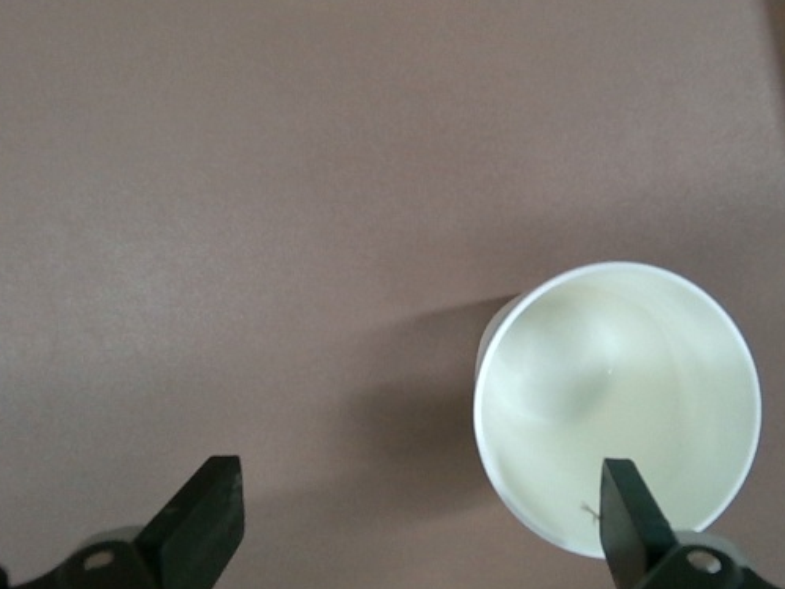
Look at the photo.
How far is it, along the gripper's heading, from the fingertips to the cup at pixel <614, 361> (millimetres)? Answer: approx. 78 millimetres
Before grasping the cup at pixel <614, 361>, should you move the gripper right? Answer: yes
